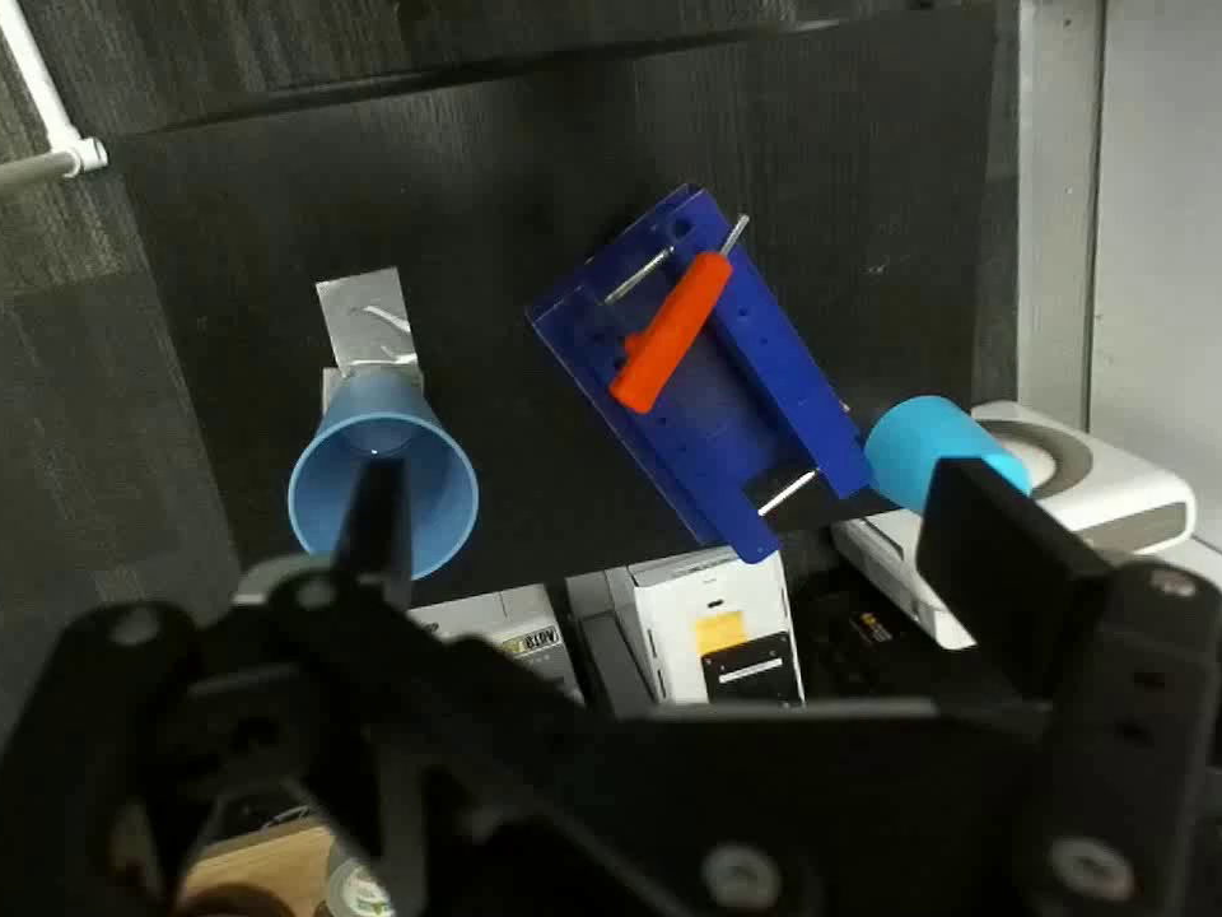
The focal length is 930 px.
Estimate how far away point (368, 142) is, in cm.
52.9
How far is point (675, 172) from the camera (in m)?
0.55
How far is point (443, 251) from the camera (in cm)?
55.2
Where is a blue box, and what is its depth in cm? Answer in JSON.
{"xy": [800, 371], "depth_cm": 55.5}
